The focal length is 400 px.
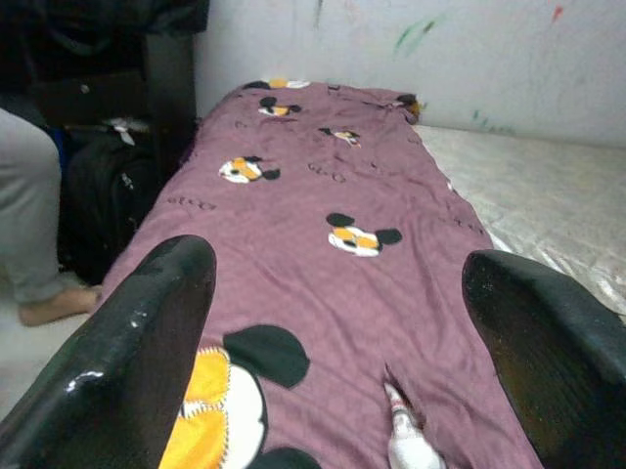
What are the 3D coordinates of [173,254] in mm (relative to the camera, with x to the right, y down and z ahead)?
(-31, 5, 85)

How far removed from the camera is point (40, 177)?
2.584ft

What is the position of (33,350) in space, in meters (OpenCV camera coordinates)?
(-0.653, 0.272, 0.916)

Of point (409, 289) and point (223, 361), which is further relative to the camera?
point (409, 289)

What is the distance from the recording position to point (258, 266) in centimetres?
60.9

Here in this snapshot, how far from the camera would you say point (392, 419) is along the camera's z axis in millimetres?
380

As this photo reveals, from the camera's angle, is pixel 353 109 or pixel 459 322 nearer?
pixel 459 322

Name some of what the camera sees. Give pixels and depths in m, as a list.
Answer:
- blanket (323, 186): 0.849 m

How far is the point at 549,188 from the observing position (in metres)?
1.038

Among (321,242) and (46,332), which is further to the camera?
(46,332)

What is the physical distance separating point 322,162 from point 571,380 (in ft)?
2.929

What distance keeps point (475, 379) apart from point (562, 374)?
17.51 inches

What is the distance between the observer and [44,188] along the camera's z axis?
80.0 centimetres

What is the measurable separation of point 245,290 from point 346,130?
2.291 feet

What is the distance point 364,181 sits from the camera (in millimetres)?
885

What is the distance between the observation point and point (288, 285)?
22.69 inches

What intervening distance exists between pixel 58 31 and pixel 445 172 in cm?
97.9

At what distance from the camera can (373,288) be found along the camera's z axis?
58.8cm
